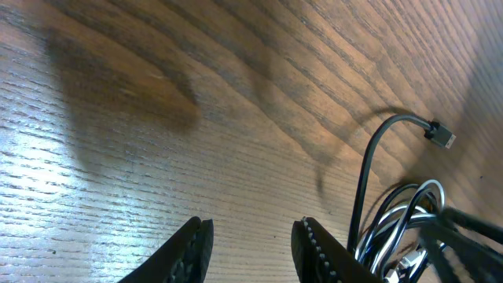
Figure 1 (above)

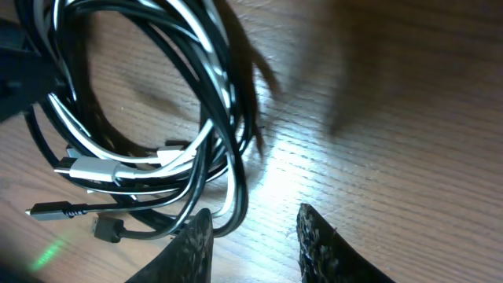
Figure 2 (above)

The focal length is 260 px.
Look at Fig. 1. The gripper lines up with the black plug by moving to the right.
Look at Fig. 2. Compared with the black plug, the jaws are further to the right in the image.
